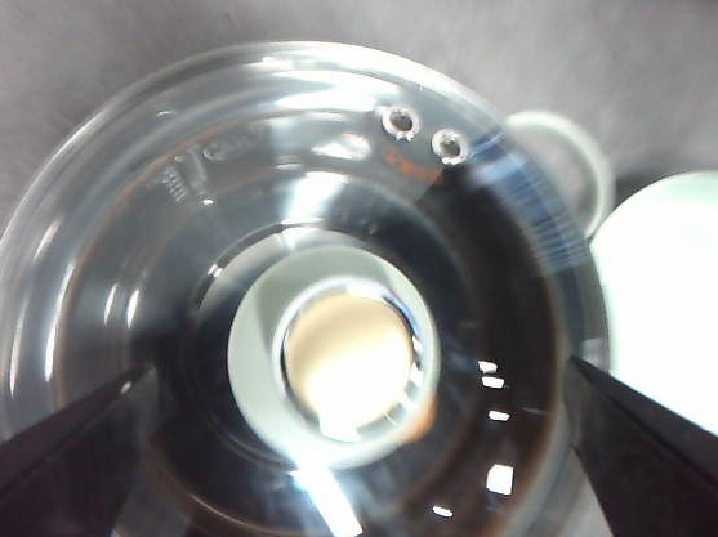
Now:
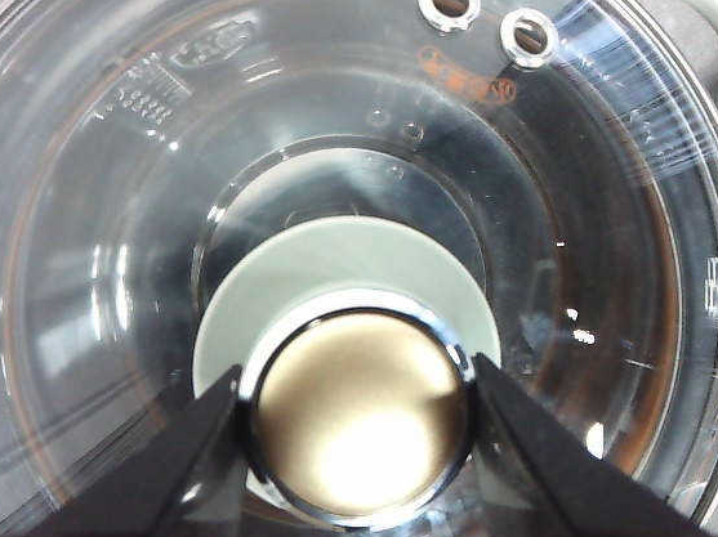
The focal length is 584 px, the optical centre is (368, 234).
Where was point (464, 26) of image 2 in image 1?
[410, 137]
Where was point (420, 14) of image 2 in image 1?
[382, 128]
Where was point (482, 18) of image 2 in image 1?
[420, 134]
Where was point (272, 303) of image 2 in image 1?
[290, 293]
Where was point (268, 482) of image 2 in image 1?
[291, 393]
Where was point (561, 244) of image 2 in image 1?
[477, 308]
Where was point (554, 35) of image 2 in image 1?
[466, 148]
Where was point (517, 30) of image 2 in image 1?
[441, 142]
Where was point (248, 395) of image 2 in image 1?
[282, 335]
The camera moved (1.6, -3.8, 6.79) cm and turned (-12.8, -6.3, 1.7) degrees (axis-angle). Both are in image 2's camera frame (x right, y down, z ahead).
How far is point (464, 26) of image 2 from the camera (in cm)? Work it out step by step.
Match in image 1: (410, 137)
Lens distortion: small
Corrected for the turn = (410, 137) rotated by (12.8, 6.3, -1.7) degrees = (475, -10)
Shift in y = -10 - 26 = -36 px
Pixels from centre = -10 - 234 = -244 px
Depth = (focal length × move down - pixels from centre × move ahead) / shift = (584 × (-3.8) - (-244) × 6.79) / (-36) = (-2219.2 - (-1656.76)) / (-36) = -562.44 / (-36) = 15.6 cm
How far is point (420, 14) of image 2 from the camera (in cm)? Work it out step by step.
Match in image 1: (382, 128)
Lens distortion: small
Corrected for the turn = (382, 128) rotated by (12.8, 6.3, -1.7) degrees = (445, -18)
Shift in y = -18 - 14 = -32 px
Pixels from centre = -18 - 234 = -252 px
Depth = (focal length × move down - pixels from centre × move ahead) / shift = (584 × (-3.8) - (-252) × 6.79) / (-32) = (-2219.2 - (-1711.08)) / (-32) = -508.12 / (-32) = 15.9 cm
